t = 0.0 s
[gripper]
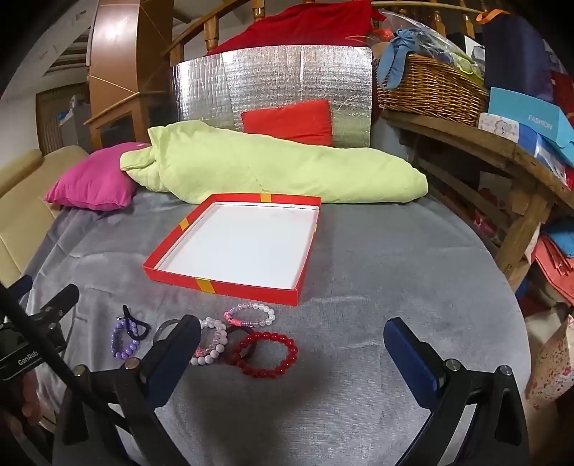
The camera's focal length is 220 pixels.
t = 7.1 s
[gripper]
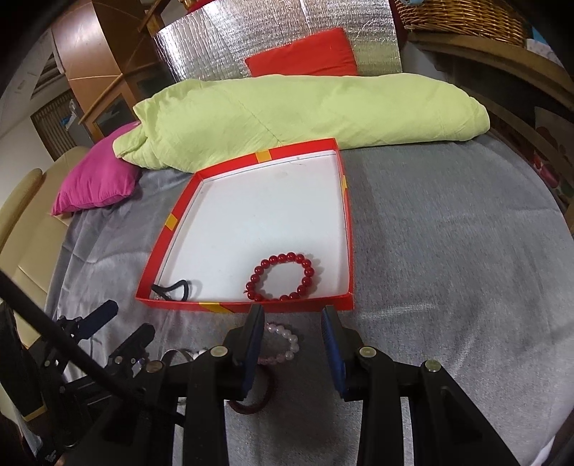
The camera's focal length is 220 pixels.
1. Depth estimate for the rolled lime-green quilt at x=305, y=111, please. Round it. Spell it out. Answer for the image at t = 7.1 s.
Thirteen inches.
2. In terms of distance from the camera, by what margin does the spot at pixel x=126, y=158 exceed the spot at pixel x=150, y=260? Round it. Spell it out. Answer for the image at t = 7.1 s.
Six inches.
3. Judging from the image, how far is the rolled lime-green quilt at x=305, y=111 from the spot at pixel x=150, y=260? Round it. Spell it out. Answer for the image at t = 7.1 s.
Fourteen inches.
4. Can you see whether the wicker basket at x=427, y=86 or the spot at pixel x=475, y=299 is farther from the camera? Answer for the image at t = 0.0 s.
The wicker basket at x=427, y=86.
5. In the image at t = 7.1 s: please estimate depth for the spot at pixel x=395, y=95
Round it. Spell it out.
Eleven inches.
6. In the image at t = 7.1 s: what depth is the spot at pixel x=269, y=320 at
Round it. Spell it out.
Eight inches.
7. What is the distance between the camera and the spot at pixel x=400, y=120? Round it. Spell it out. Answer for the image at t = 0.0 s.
Twenty-seven inches.
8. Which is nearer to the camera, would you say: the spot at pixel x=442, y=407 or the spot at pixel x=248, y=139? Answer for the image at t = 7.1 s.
The spot at pixel x=442, y=407.
